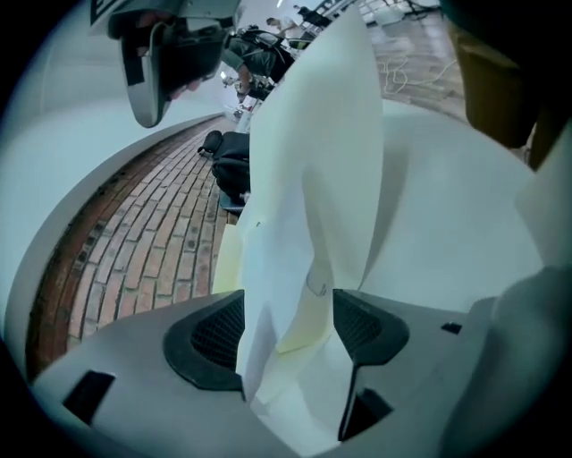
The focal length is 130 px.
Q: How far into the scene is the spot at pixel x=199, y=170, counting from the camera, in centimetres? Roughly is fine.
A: 83cm.
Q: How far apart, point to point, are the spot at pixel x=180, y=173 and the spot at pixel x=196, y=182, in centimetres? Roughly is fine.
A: 14cm.
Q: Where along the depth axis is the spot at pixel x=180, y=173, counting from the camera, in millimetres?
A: 708mm.
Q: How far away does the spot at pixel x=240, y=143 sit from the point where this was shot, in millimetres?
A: 1024mm.
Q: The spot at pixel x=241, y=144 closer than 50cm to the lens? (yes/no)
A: No.
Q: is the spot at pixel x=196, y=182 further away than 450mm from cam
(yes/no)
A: Yes.
